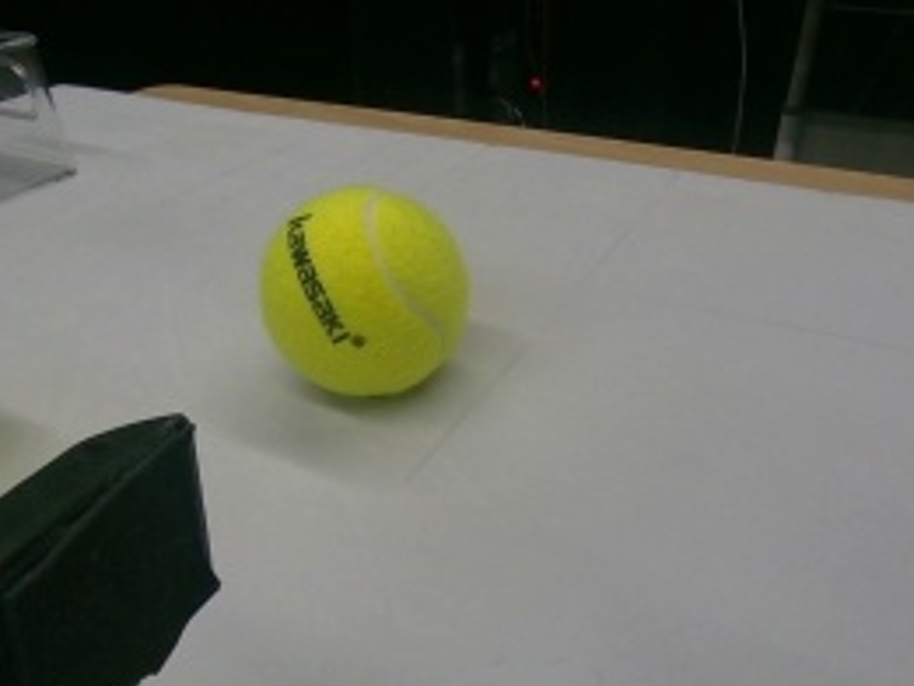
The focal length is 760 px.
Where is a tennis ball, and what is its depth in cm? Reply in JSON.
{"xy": [362, 264], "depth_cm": 21.2}
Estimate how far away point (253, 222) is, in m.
0.38
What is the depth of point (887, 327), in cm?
28.6
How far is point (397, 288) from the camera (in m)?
0.21
